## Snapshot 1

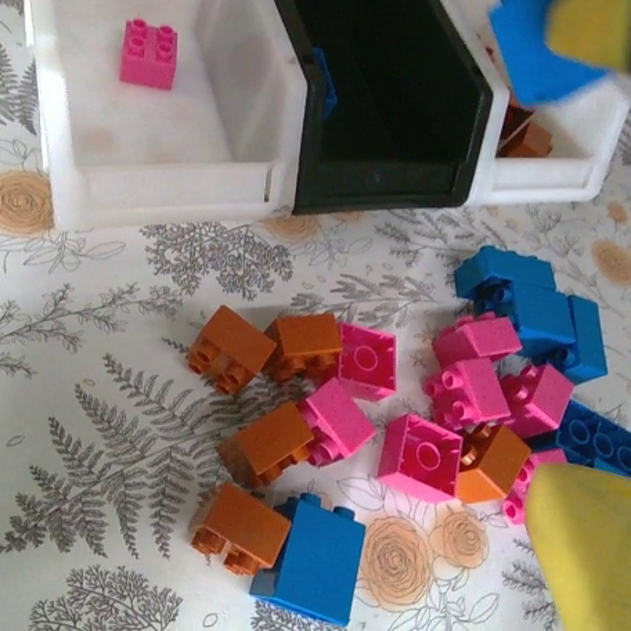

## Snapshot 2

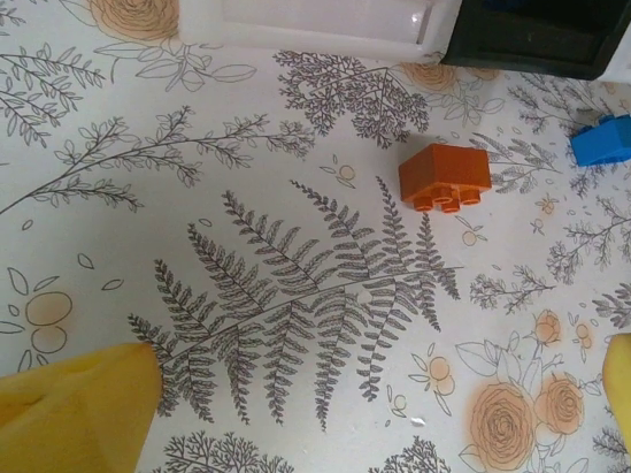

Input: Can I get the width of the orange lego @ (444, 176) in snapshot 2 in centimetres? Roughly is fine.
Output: The orange lego @ (444, 176) in snapshot 2: about 4 cm.
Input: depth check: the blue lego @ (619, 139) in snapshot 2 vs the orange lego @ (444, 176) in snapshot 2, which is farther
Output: My answer is the blue lego.
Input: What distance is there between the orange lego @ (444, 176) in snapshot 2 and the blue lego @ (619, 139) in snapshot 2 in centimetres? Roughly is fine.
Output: Estimated: 13 cm.
